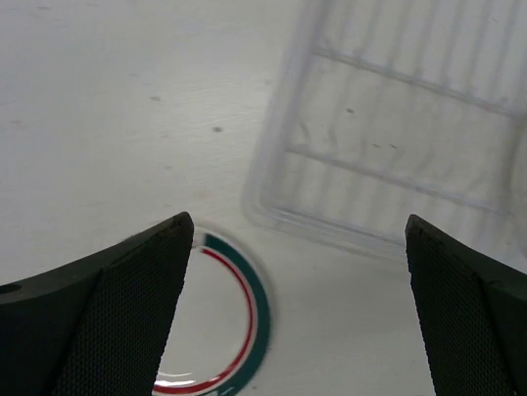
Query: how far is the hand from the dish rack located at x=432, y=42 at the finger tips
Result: 353 millimetres
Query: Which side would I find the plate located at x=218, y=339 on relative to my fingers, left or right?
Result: Left
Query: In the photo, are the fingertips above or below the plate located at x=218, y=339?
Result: Above
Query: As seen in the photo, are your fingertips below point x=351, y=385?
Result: No
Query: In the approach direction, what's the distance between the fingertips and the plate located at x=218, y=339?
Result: 46 millimetres
